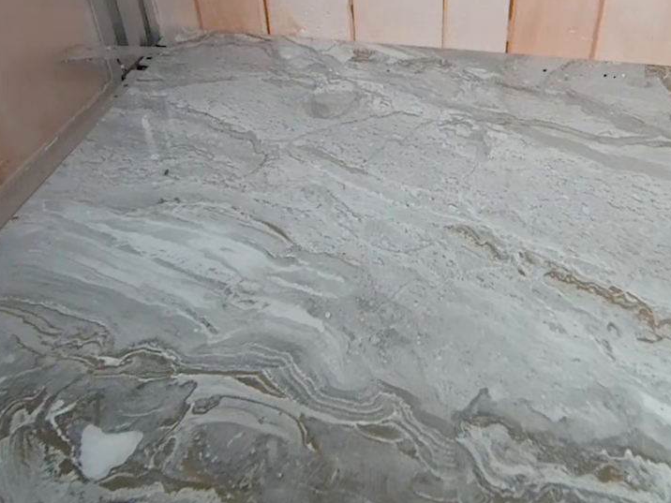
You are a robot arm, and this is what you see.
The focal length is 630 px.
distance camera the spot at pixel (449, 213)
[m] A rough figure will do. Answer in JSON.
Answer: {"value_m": 0.31}
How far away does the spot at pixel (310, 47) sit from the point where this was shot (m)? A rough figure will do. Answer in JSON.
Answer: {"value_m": 0.44}
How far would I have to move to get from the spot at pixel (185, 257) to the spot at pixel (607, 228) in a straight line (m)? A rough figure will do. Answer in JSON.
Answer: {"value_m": 0.20}
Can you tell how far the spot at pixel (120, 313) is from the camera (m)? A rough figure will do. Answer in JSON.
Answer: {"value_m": 0.29}
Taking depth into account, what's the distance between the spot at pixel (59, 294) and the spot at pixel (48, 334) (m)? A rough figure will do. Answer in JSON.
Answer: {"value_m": 0.02}
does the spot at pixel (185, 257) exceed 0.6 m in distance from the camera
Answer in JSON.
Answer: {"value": false}
